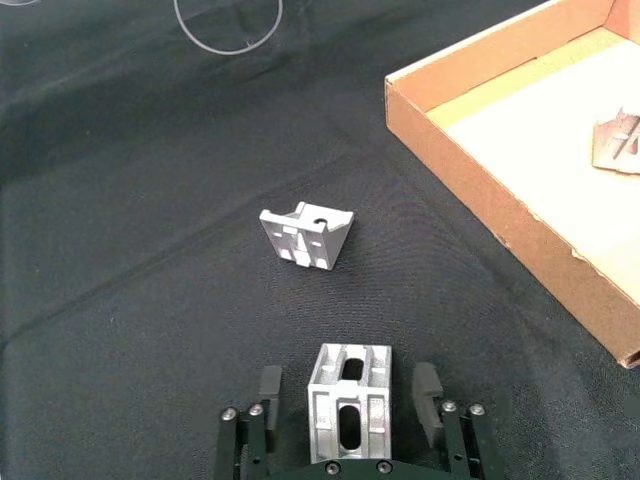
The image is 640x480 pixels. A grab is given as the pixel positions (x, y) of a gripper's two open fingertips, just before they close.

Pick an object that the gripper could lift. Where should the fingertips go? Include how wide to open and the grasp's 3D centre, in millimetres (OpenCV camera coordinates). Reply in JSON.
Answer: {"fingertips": [[250, 220], [376, 256]], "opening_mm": 79, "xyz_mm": [-5, -2, 225]}

